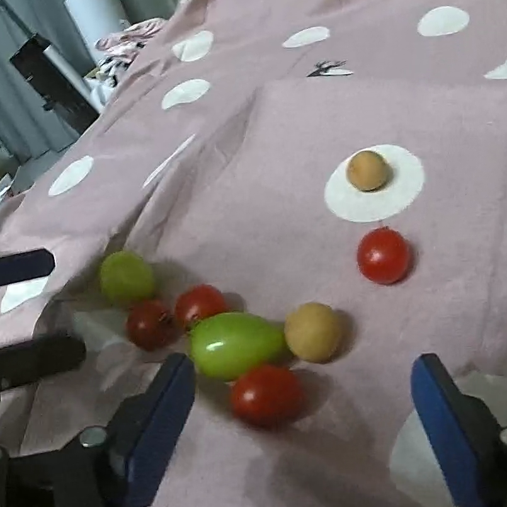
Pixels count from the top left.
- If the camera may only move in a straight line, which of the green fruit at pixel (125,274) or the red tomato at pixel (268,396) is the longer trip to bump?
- The green fruit.
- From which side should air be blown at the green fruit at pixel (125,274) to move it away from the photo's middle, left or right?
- Right.
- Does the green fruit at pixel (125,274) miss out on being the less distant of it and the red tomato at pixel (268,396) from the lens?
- Yes.
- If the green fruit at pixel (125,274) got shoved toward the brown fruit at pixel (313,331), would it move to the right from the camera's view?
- Yes.
